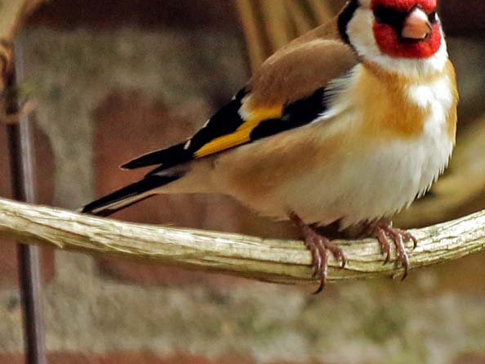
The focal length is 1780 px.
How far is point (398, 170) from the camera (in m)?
0.449
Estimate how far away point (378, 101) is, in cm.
45.5
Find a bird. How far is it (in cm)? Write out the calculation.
Location: (329, 126)
Edge pixels: (94, 214), (447, 51)
Apparent size = √((447 − 94)² + (214 − 51)²) = 389 px
Actual size ≈ 10.0 cm
Depth = focal length × actual size / apparent size = 1780 × 10.0 / 389 = 45.8 cm
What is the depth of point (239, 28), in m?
0.542
